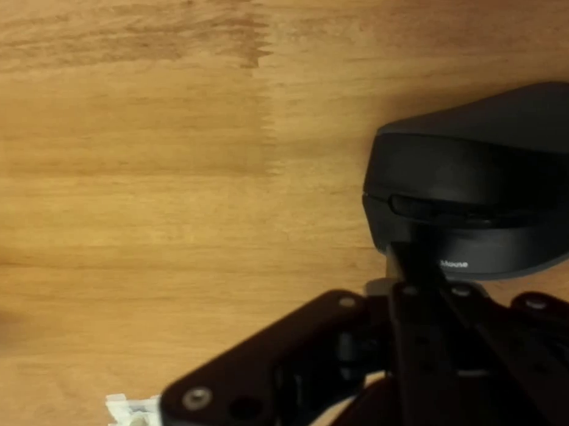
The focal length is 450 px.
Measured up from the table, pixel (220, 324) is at 0.0 inches.
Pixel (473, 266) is 1.4 inches above the table.
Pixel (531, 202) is 1.4 inches above the table.
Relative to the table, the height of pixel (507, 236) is 1.4 inches.
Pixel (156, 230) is 0.0 inches above the table.
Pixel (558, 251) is 1.4 inches above the table.
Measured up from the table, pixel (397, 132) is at 0.7 inches.
